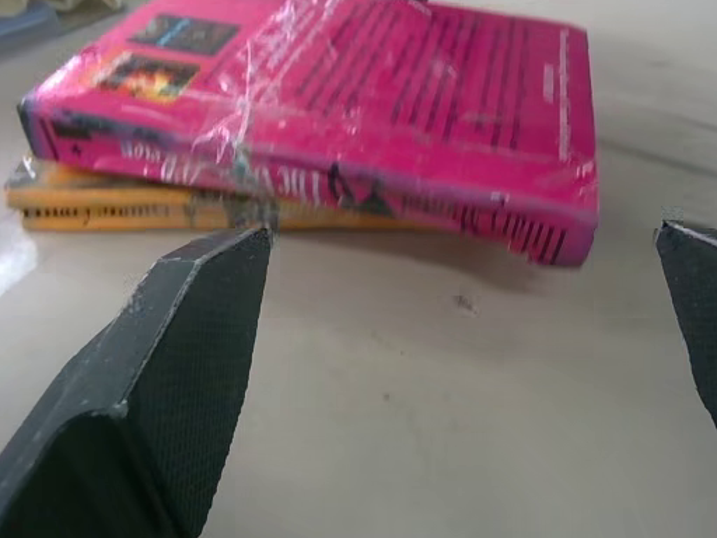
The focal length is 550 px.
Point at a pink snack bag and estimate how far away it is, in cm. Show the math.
Position in the image: (432, 114)
Endpoints: (88, 46), (593, 152)
Span in pixels = √((593 - 88)² + (152 - 46)²) = 516 px
Physical span ≈ 19.3 cm
Distance = focal length · physical span / span in pixels = 550 · 19.3 / 516 = 20.6 cm
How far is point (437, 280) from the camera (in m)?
0.20
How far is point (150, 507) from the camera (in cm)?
6.2
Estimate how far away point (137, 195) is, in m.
0.19
